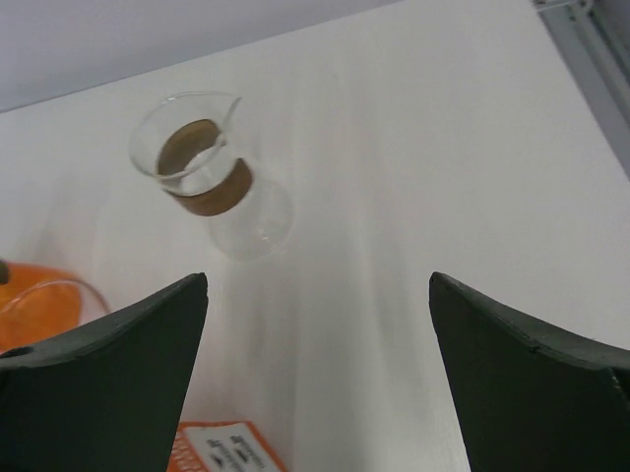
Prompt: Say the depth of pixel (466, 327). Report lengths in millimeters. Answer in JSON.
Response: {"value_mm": 112}

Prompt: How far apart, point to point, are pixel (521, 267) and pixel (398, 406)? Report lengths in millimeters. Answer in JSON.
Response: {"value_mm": 144}

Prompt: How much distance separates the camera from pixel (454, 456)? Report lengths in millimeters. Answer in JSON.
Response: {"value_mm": 259}

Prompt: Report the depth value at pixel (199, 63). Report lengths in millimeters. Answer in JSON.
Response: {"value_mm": 501}

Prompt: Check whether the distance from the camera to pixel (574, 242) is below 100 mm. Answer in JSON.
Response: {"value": false}

